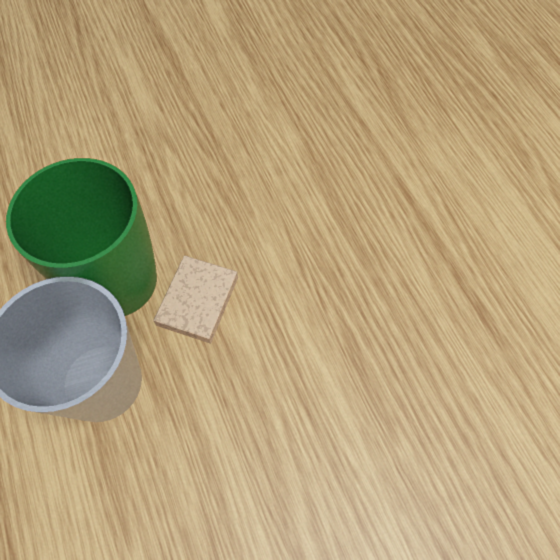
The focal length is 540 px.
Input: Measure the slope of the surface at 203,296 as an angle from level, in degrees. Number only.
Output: 0
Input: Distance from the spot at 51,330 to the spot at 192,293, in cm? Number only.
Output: 10.2
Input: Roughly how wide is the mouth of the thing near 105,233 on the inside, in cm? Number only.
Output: 7.5
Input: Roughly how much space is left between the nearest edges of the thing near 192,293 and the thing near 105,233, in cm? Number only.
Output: 1.2
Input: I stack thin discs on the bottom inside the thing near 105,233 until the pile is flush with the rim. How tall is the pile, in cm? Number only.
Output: 10.0
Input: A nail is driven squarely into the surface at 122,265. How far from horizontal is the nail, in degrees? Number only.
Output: 2
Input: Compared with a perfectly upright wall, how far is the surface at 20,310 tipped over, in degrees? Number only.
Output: 8
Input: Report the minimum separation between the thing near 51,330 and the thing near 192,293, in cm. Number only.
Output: 2.6
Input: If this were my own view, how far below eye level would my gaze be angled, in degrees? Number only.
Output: 64
